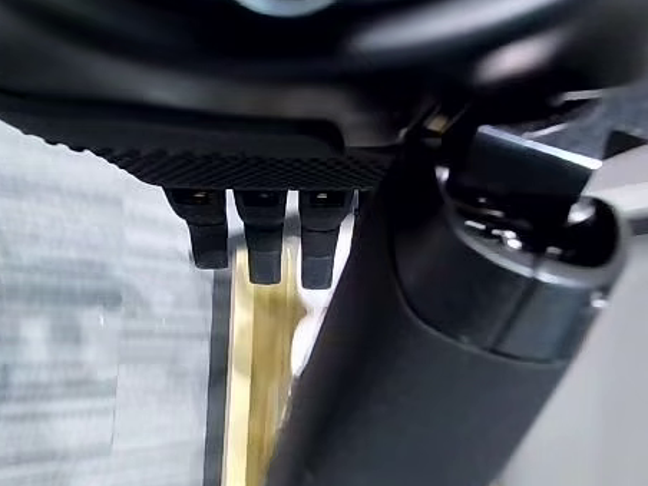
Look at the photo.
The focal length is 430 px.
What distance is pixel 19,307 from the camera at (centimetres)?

52.2 cm

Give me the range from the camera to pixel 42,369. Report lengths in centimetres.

53.3 cm

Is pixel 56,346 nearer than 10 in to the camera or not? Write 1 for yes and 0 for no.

0

